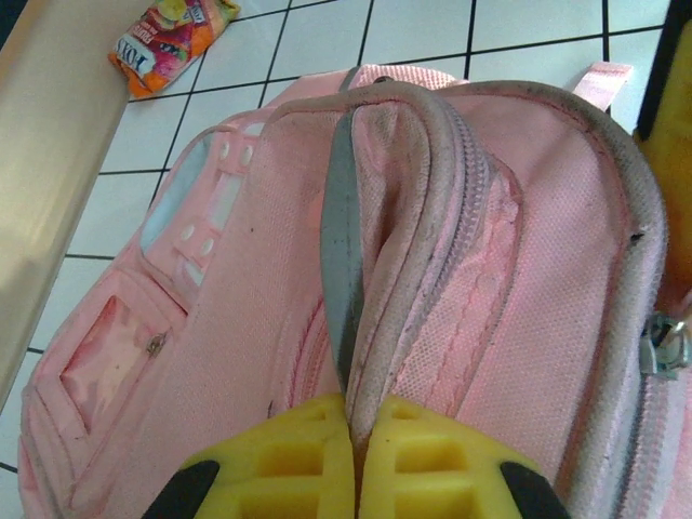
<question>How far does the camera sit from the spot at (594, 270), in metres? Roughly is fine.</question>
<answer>0.09 meters</answer>
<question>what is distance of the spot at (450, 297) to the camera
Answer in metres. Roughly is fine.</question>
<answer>0.09 meters</answer>
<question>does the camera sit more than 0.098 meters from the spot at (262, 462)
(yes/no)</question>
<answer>no</answer>
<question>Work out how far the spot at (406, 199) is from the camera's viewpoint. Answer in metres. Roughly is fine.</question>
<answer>0.09 meters</answer>
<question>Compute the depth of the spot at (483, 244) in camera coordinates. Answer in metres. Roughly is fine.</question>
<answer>0.10 meters</answer>
